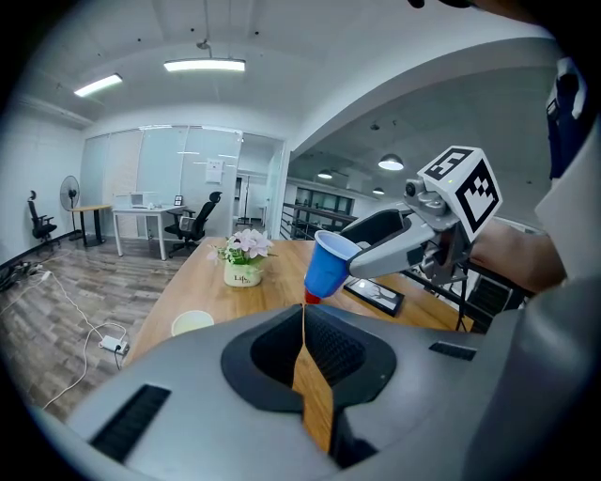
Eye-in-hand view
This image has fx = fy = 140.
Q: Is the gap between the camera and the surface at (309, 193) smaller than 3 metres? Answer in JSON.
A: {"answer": false}
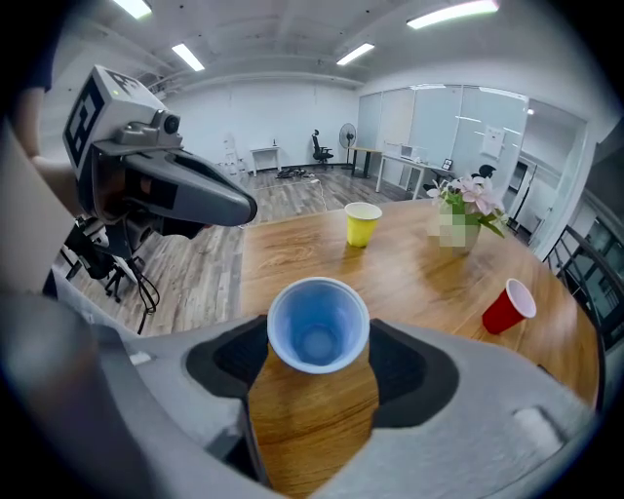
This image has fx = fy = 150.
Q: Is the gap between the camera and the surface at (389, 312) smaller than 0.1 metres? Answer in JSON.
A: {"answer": false}
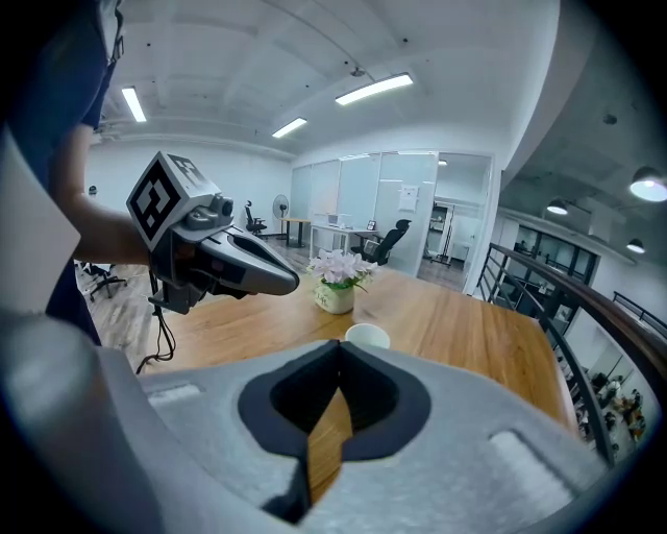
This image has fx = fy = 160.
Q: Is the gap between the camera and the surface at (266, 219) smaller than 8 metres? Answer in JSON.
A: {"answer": true}
